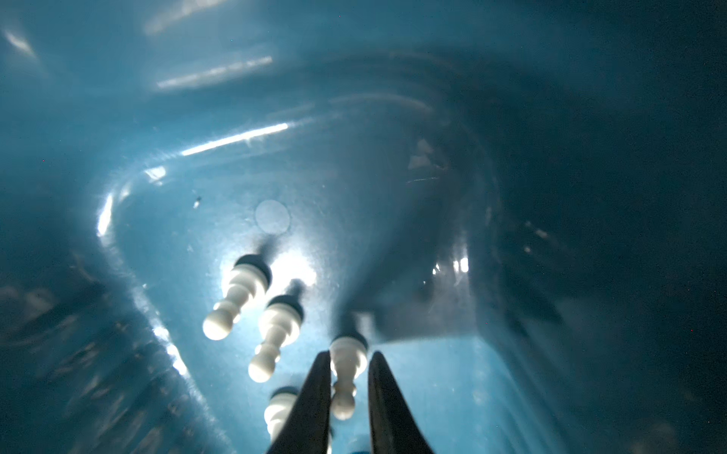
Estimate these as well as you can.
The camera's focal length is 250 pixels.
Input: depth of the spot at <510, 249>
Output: 7.3 cm
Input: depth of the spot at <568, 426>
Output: 6.4 cm
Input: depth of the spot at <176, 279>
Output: 9.8 cm
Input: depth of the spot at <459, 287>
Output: 8.9 cm
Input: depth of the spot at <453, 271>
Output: 8.7 cm
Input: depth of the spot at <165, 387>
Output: 11.3 cm
